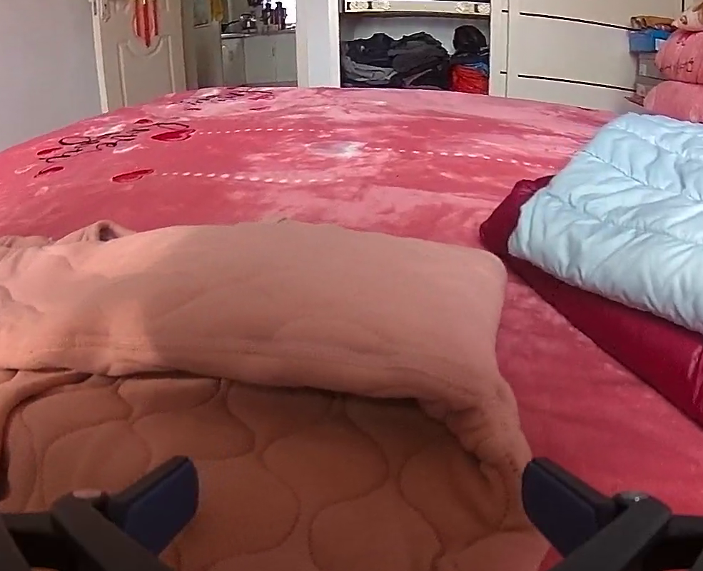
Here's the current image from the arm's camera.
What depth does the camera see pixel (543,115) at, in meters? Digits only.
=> 1.011
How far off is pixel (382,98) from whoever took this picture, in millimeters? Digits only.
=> 1107
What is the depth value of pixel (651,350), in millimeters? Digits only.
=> 234
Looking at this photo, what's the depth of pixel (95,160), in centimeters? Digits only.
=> 67.3
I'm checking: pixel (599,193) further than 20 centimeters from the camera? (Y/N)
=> Y
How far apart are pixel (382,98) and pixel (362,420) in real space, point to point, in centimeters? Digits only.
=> 101.8
